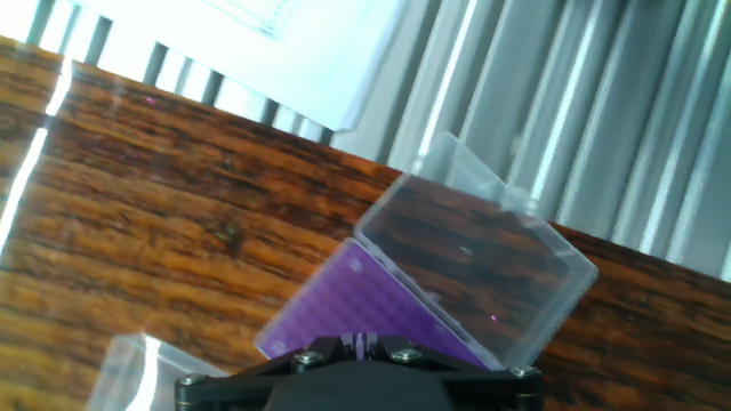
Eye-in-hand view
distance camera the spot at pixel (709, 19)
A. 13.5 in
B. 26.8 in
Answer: A.
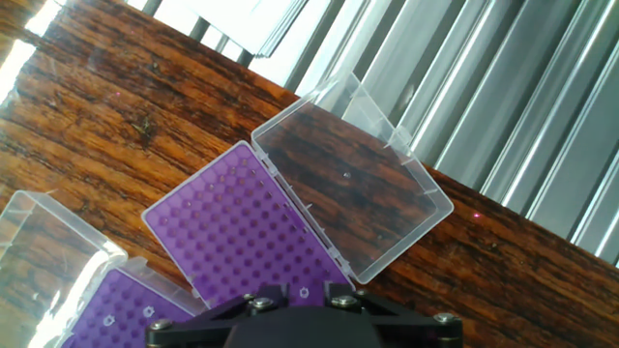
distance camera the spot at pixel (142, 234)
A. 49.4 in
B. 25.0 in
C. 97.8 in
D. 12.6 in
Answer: D.
